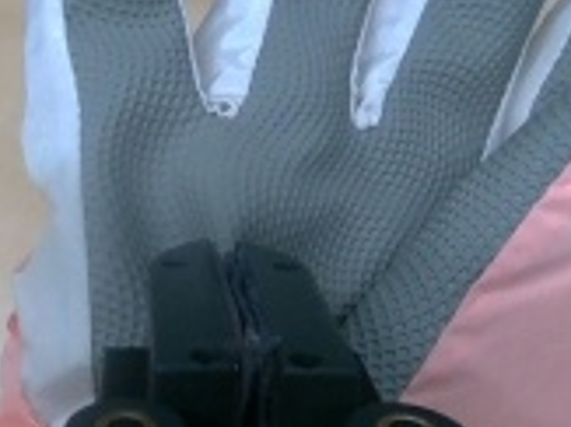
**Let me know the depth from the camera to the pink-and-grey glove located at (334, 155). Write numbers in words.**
fourteen centimetres

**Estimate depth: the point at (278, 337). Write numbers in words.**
eight centimetres

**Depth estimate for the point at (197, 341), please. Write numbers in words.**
eight centimetres

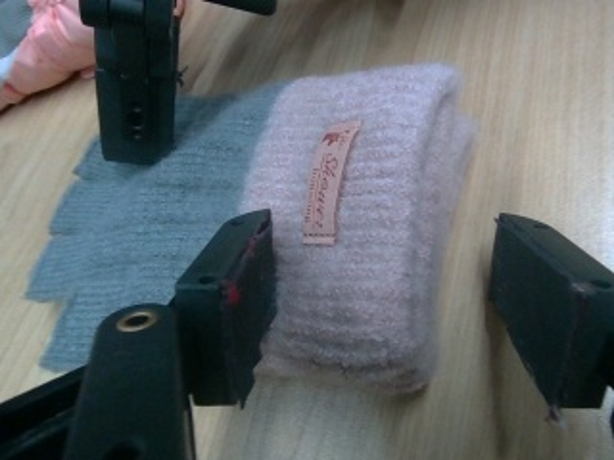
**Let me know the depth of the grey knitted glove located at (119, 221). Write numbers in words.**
fifteen centimetres

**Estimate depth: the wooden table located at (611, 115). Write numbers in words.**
eleven centimetres

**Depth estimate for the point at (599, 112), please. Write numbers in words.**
eleven centimetres

